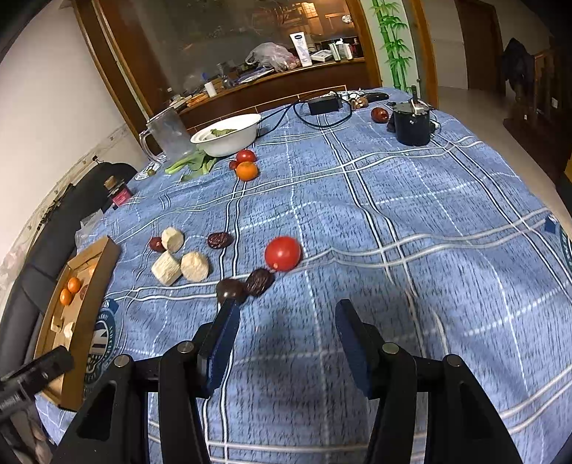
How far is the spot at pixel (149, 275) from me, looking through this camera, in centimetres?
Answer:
I'd estimate 25.4 cm.
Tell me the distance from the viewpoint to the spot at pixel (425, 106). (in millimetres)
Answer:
Its depth is about 252 mm.
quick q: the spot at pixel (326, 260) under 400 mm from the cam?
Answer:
yes
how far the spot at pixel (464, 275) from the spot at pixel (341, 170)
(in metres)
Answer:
Roughly 0.200 m in a straight line.
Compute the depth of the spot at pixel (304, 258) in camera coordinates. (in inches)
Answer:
Close to 7.7 in.
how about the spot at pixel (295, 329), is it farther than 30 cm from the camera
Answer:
no
